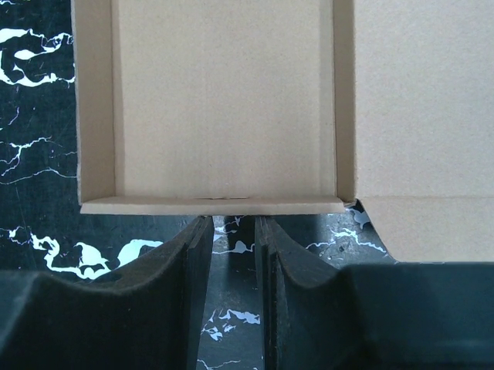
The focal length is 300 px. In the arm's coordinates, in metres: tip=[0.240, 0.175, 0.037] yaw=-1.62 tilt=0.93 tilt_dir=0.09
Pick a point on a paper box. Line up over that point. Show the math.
Paper box: at (224, 100)
Where the gripper would land: (240, 218)
Error right in the picture ≈ -0.008 m
Error up in the picture ≈ 0.067 m
Picture right, in the arm's axes = (cos(yaw), sin(yaw)) = (cos(-1.62), sin(-1.62)) = (-0.049, -0.999)
Picture up, in the arm's axes = (-sin(yaw), cos(yaw)) = (0.999, -0.049)
Move = error right × picture right + error up × picture up = -0.008 × (-0.049, -0.999) + 0.067 × (0.999, -0.049) = (0.067, 0.005) m
Target = tip + move = (0.240, 0.175) + (0.067, 0.005) = (0.307, 0.180) m
Distance to move = √(0.067² + 0.005²) = 0.067 m
Lined up before moving (within 0.02 m)? 0.067 ≥ 0.02, so no
